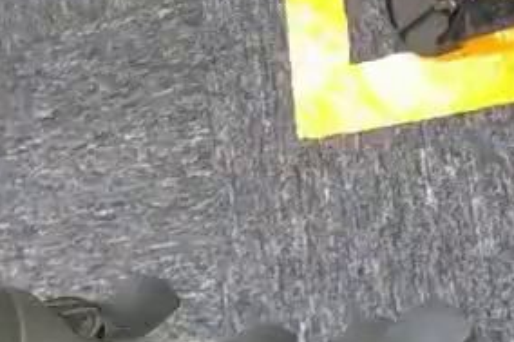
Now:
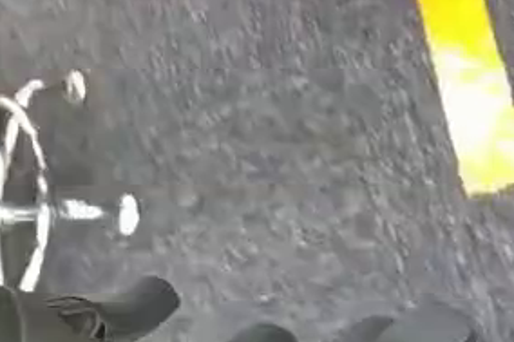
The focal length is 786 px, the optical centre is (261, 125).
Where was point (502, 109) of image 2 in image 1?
[337, 65]
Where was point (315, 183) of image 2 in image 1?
[165, 111]
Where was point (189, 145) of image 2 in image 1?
[49, 58]
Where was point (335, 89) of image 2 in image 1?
[194, 24]
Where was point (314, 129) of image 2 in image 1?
[169, 59]
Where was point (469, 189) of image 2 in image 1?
[301, 133]
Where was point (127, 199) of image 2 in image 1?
out of view
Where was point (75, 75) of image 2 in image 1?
out of view
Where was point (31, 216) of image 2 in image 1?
out of view
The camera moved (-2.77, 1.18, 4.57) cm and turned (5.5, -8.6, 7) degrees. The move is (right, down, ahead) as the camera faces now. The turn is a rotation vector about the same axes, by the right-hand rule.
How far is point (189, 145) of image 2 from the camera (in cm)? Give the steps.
In image 1: (49, 58)
Lens distortion: small
Without the rotation = (49, 58) rotated by (-5.5, 8.6, -7) degrees = (170, 153)
Shift in x = 170 − 189 = -19 px
Pixels from centre = 170 − 261 = -91 px
Depth = (focal length × move right − pixels from centre × move ahead) / shift = (786 × (-2.77) − (-91) × 4.57) / (-19) = (-2177.22 − (-415.87)) / (-19) = -1761.35 / (-19) = 92.7 cm
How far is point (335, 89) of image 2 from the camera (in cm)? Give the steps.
In image 1: (194, 24)
Lens distortion: small
Without the rotation = (194, 24) rotated by (-5.5, 8.6, -7) degrees = (305, 102)
Shift in x = 305 − 335 = -30 px
Pixels from centre = 305 − 261 = 44 px
Depth = (focal length × move right − pixels from centre × move ahead) / shift = (786 × (-2.77) − 44 × 4.57) / (-30) = (-2177.22 − 201.08) / (-30) = -2378.3 / (-30) = 79.3 cm
